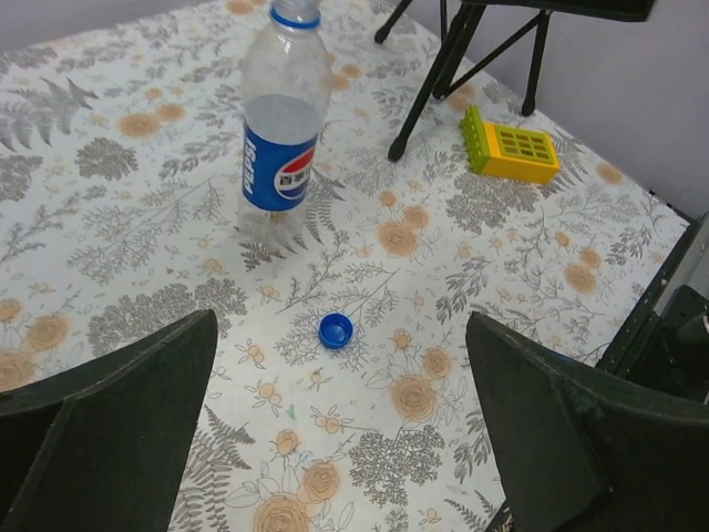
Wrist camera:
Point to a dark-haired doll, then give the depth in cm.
not visible
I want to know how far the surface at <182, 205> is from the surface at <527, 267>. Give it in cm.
38
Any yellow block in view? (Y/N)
Y
